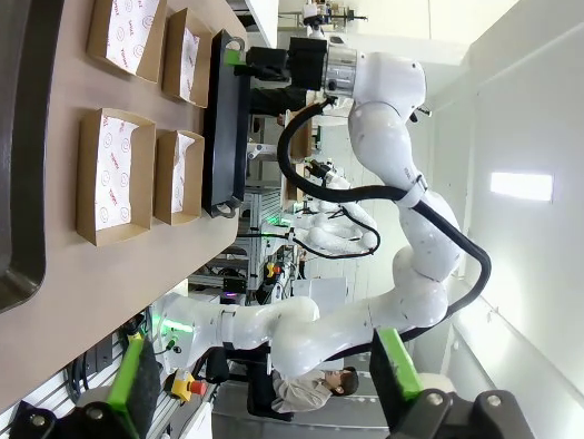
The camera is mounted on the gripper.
**The spot at (495,354) — depth?
1: 301 centimetres
2: 64 centimetres
3: 138 centimetres
4: 29 centimetres**
1

**Tell me the distance between the camera and the spot at (37,381).
1: 117 centimetres
2: 61 centimetres
3: 32 centimetres
4: 17 centimetres**
3

**Is the spot at (116,235) or the spot at (575,242) the nearer one?
1: the spot at (575,242)
2: the spot at (116,235)**
2

**From the camera, how far is the spot at (41,70)?
1: 28 centimetres
2: 13 centimetres
3: 6 centimetres
4: 60 centimetres**
1

